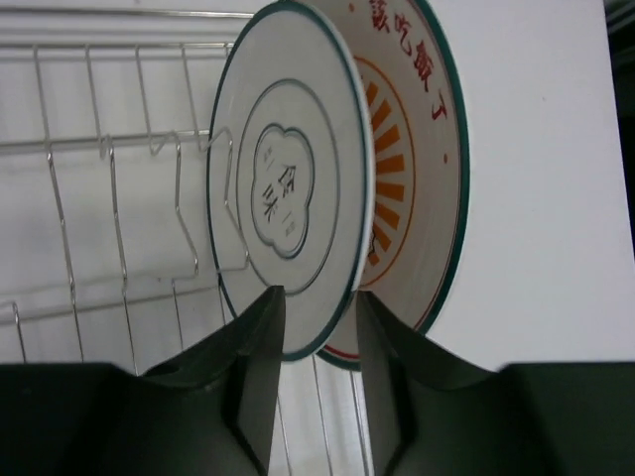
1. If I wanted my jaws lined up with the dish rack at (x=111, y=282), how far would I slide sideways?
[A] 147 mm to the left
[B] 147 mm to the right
[A]
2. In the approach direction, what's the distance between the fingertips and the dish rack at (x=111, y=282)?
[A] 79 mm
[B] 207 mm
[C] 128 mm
[A]
